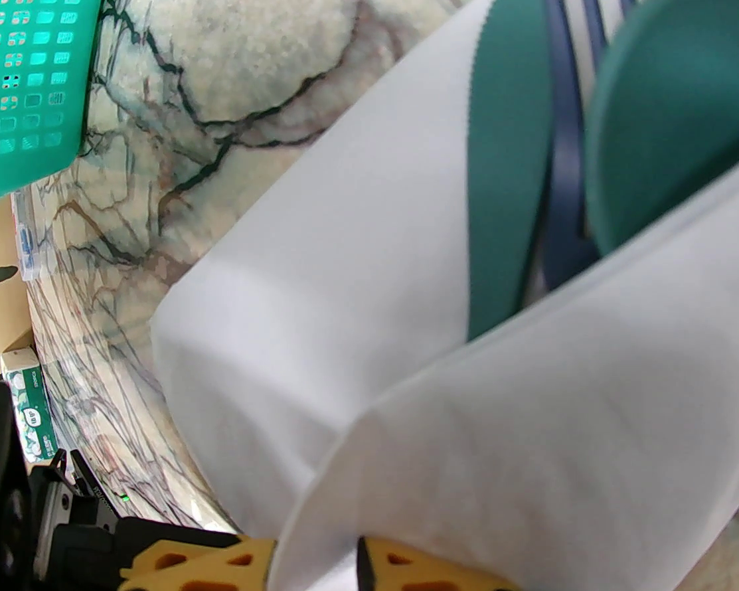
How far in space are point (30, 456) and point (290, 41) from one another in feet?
2.016

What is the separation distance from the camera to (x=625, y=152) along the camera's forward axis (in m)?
0.051

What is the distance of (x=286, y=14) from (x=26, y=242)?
1.240 feet

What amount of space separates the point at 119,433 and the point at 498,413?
0.250 m

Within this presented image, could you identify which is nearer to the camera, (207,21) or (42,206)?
(207,21)

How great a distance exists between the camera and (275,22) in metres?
0.089

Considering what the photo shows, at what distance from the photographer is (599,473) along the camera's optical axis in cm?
5.4

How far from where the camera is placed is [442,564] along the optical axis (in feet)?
0.234

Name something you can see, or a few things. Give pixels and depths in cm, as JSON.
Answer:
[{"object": "thin white paper napkin", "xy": [470, 422], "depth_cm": 7.0}]

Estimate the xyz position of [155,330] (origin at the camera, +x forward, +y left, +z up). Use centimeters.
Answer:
(15.0, 7.8, -1.3)

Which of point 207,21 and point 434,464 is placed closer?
point 434,464

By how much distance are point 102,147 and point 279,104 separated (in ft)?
0.421

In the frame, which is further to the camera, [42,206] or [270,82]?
[42,206]

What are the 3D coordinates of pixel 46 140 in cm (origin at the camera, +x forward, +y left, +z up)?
(16.3, 15.5, 7.8)

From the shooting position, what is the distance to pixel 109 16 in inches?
5.91

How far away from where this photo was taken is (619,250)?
5.3cm

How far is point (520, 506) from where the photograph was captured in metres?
0.064

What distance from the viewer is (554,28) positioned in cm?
5.2
